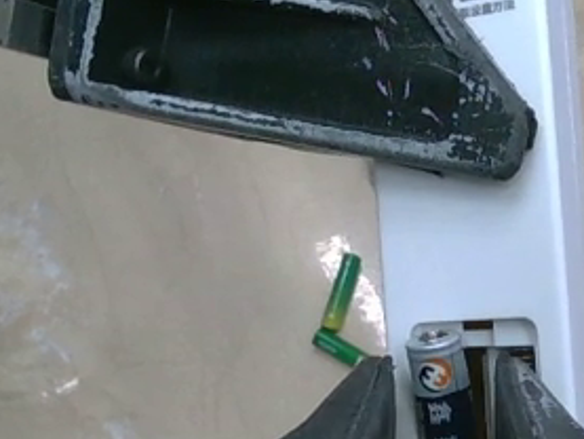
90 centimetres — is pixel 277,239 closer than that to the camera? (yes/no) Answer: Yes
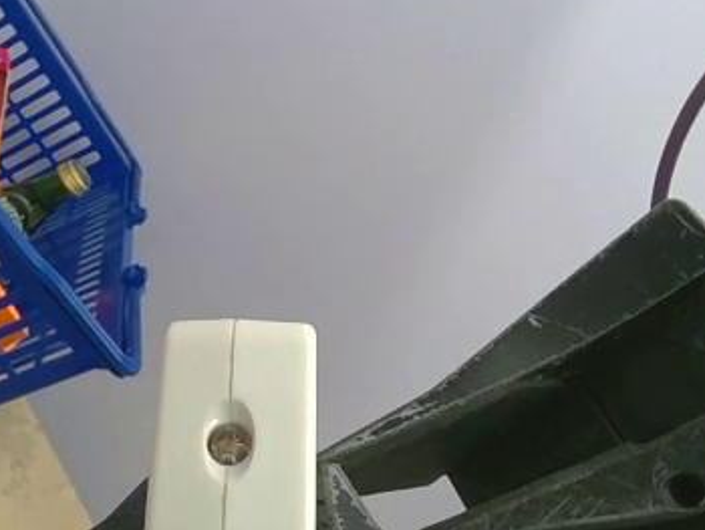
50 centimetres — is pixel 107,492 closer than that to the camera? (yes/no) Answer: No
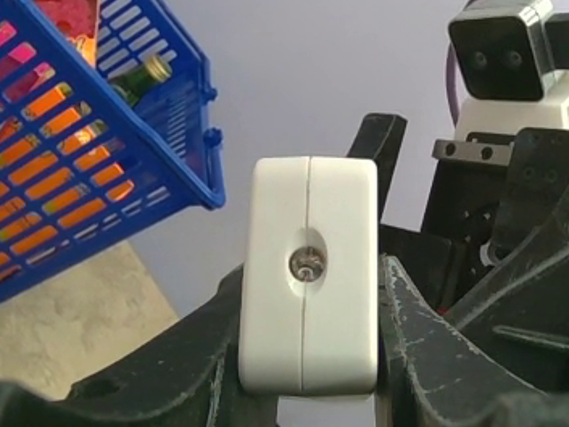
200 centimetres — is pixel 139,37 closer than that to the camera? (yes/no) Answer: Yes
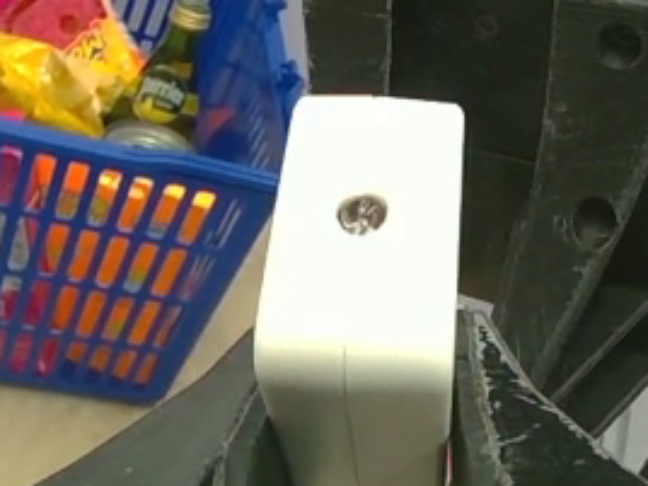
120 centimetres — is pixel 206,107 closer than that to the camera? (yes/no) Answer: Yes
